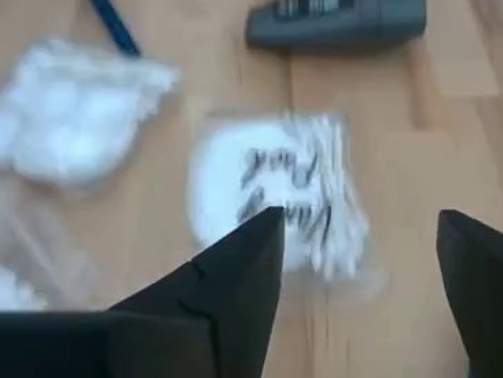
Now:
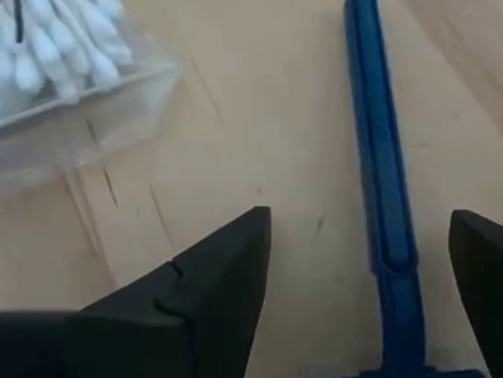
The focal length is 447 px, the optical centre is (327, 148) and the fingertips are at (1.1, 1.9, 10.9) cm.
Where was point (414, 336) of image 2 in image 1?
out of view
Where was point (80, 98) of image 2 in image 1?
[332, 279]
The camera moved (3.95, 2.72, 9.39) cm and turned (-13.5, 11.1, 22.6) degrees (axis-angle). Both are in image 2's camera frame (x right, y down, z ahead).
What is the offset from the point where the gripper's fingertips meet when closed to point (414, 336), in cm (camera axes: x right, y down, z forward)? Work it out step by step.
Match in image 1: out of view, so can't triangulate
Depth ≈ 9.5 cm
Right of the camera = (x - centre x) × depth / focal length = (414 - 327) × 9.5 / 447 = 1.8 cm
Down from the camera = (y - centre y) × depth / focal length = (336 - 148) × 9.5 / 447 = 4.0 cm
From the fingertips = (right, down, depth) - fingertips = (1.8, 4.0, 9.5) - (1.1, 1.9, 10.9) = (0.7, 2.1, -1.4) cm
Between the fingers? maybe
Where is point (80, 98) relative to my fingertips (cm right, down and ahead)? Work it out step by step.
Match in image 1: (332, 279)
Lens distortion: small
Corrected for the turn = (332, 279) rotated by (13.5, -11.1, -22.6) degrees = (276, 178)
Shift in x = 276 - 80 = 196 px
Pixels from centre = 276 - 327 = -51 px
Depth = (focal length × move right - pixels from centre × move ahead) / shift = (447 × 3.95 - (-51) × 9.39) / 196 = (1765.65 - (-478.89)) / 196 = 2244.54 / 196 = 11.5 cm
Right of the camera = (x - centre x) × depth / focal length = (80 - 327) × 11.5 / 447 = -6.4 cm
Down from the camera = (y - centre y) × depth / focal length = (98 - 148) × 11.5 / 447 = -1.3 cm
From the fingertips = (right, down, depth) - fingertips = (-6.4, -1.3, 11.5) - (1.1, 1.9, 10.9) = (-7.5, -3.2, 0.6) cm
Between the fingers? no
